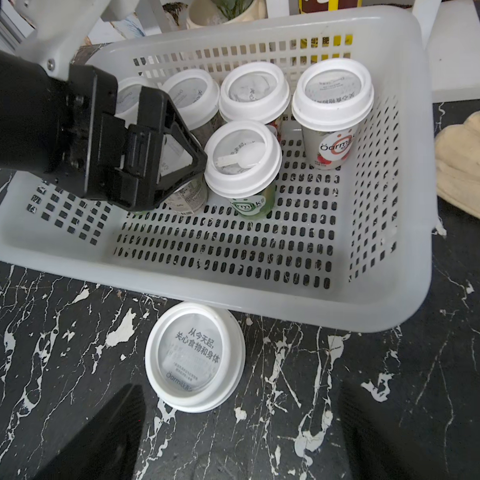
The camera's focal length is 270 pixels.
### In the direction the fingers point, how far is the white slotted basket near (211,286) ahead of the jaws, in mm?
77 mm

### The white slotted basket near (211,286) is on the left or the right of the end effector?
Left

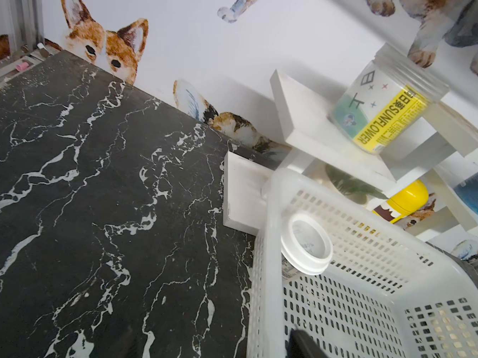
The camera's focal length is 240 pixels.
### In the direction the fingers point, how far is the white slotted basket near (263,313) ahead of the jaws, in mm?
67 mm

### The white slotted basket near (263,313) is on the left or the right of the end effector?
Right

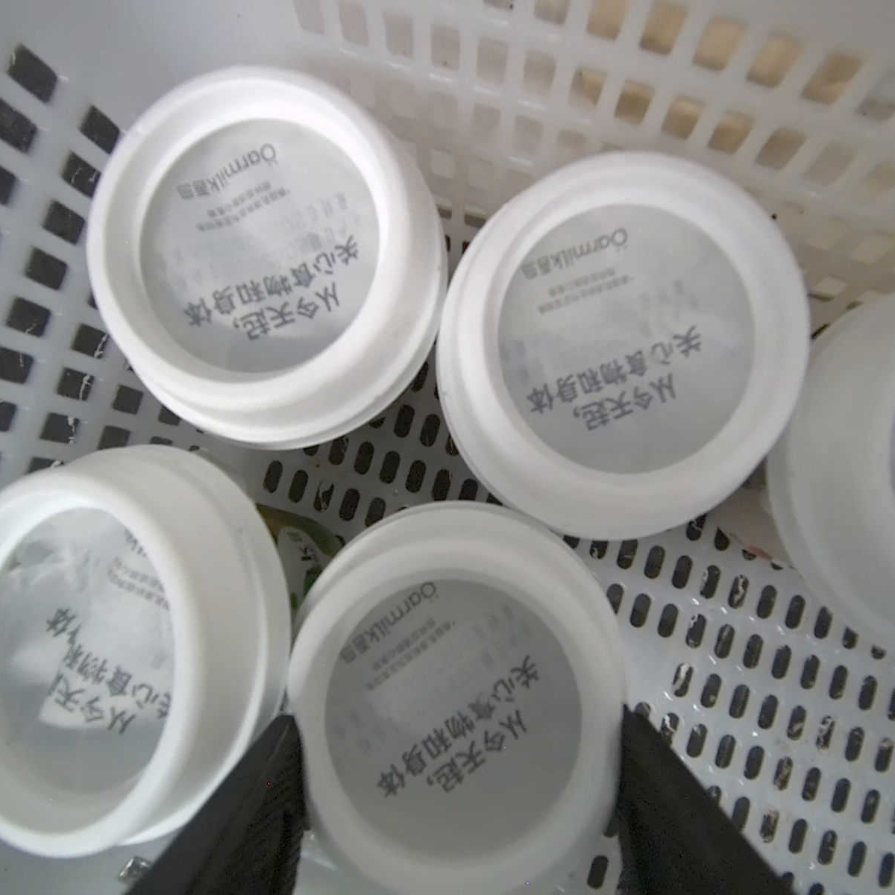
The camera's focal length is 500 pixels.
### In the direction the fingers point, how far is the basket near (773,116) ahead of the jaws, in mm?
58 mm

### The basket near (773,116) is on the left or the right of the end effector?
Right

